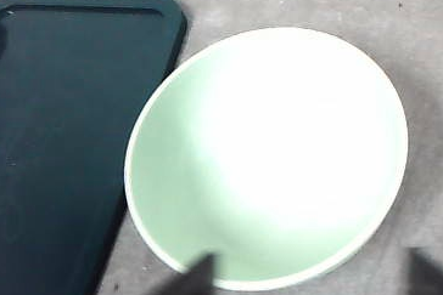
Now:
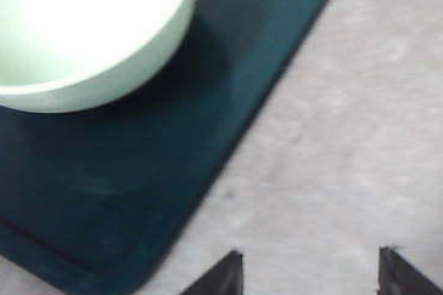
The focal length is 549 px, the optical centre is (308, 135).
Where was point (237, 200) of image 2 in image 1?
[123, 288]
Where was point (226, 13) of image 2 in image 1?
[83, 126]
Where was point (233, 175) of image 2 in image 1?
[115, 267]
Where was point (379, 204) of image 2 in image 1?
[244, 251]
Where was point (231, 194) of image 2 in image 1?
[117, 284]
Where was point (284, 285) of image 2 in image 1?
out of view
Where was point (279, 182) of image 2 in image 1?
[156, 260]
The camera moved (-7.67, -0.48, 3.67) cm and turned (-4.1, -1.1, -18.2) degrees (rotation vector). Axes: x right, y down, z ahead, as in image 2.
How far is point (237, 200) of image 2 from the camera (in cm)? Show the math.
Same point in image 1: (123, 288)
Lens distortion: small
Without the rotation = (123, 288) rotated by (4.1, 1.1, 18.2) degrees = (105, 184)
Shift in x = 105 − 237 = -132 px
Pixels from centre = 105 − 308 = -203 px
Depth = (focal length × move right − pixels from centre × move ahead) / shift = (549 × (-7.67) − (-203) × 3.67) / (-132) = (-4210.83 − (-745.01)) / (-132) = -3465.82 / (-132) = 26.3 cm
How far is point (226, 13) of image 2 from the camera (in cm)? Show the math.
Same point in image 1: (83, 126)
Lens distortion: small
Without the rotation = (83, 126) rotated by (4.1, 1.1, 18.2) degrees = (113, 19)
Shift in x = 113 − 226 = -113 px
Pixels from centre = 113 − 308 = -195 px
Depth = (focal length × move right − pixels from centre × move ahead) / shift = (549 × (-7.67) − (-195) × 3.67) / (-113) = (-4210.83 − (-715.65)) / (-113) = -3495.18 / (-113) = 30.9 cm
